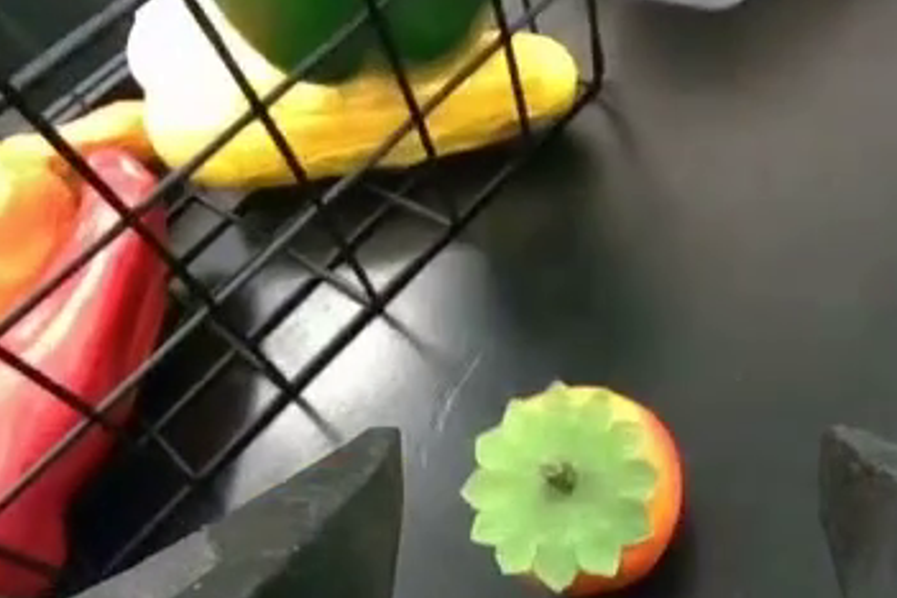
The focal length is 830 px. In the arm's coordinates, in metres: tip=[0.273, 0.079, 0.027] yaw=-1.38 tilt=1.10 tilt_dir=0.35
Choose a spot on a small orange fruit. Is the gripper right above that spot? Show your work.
Small orange fruit: at (573, 486)
Going straight down, the gripper lands at: (641, 517)
Error right in the picture ≈ -0.009 m
Error up in the picture ≈ 0.005 m
Picture right, in the arm's axes = (cos(yaw), sin(yaw)) = (cos(-1.38), sin(-1.38)) = (0.190, -0.982)
Picture up, in the arm's axes = (-sin(yaw), cos(yaw)) = (0.982, 0.190)
Move = error right × picture right + error up × picture up = -0.009 × (0.190, -0.982) + 0.005 × (0.982, 0.190) = (0.003, 0.010) m
Target = tip + move = (0.273, 0.079) + (0.003, 0.010) = (0.276, 0.089) m
Length of the move = √(0.003² + 0.010²) = 0.010 m
Lined up (within 0.02 m)? 0.010 < 0.02, so yes
